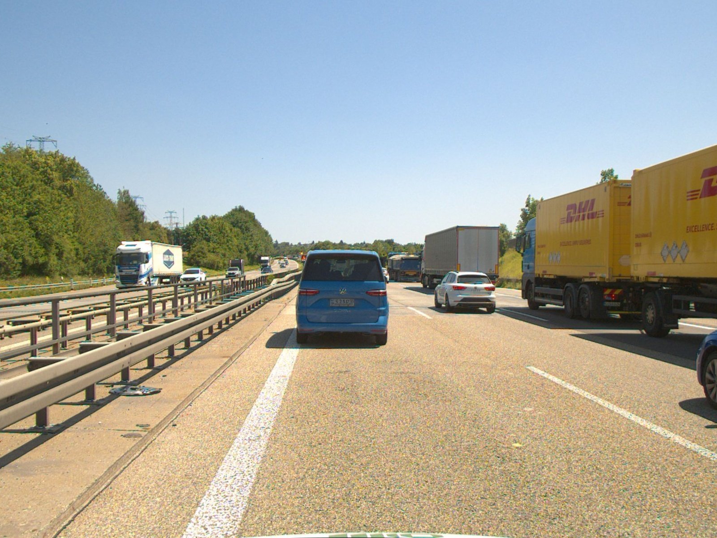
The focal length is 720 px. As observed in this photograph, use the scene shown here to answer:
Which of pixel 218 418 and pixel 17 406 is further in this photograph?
pixel 218 418

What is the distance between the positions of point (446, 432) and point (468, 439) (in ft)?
1.17

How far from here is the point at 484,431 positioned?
6.91 m

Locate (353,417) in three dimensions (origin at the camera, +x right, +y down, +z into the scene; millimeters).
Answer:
(-49, 1465, 7510)

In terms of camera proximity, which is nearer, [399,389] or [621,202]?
[399,389]

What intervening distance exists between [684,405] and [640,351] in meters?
6.11

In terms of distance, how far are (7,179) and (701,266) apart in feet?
223

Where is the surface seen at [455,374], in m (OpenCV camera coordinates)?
(1.42, 1.47, 10.62)

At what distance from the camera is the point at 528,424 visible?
7.23 m

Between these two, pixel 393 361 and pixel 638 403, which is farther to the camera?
pixel 393 361

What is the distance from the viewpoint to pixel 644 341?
16.1 m

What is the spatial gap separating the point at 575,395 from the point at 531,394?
0.53 meters

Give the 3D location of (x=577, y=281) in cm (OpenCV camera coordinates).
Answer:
(842, 45, 2800)

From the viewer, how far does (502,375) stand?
417 inches

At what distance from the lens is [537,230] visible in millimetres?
27720

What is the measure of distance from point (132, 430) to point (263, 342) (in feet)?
27.9

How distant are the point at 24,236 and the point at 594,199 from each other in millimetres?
57776

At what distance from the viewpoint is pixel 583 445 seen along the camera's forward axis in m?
6.39

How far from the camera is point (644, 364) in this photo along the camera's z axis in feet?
40.4

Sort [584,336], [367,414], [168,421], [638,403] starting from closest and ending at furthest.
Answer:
[168,421]
[367,414]
[638,403]
[584,336]

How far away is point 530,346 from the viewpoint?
15.0 m

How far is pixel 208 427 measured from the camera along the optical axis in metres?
6.89

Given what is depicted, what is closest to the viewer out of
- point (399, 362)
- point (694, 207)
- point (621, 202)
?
point (399, 362)
